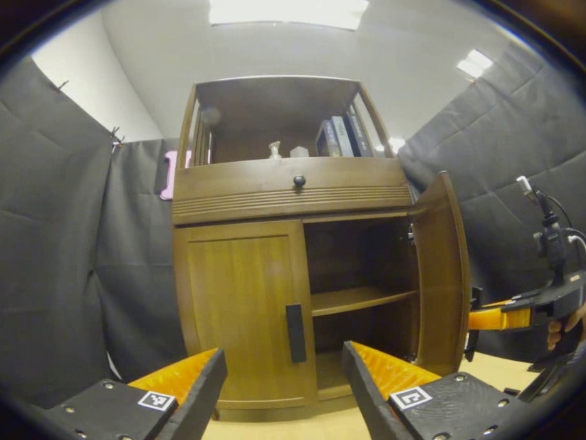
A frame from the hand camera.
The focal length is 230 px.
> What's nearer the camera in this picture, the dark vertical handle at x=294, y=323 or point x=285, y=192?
The dark vertical handle at x=294, y=323.
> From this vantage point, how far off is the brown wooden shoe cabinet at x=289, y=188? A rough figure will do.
Around 19 inches.
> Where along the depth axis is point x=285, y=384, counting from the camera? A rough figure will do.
Depth: 15 inches.
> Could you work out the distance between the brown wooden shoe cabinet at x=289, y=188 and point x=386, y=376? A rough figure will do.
Looks like 17 inches.
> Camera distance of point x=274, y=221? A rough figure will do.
Depth: 18 inches.
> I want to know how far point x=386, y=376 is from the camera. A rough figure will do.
Around 4 inches.
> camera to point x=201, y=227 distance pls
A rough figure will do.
Close to 17 inches.
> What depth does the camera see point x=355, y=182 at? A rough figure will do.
Depth: 20 inches.
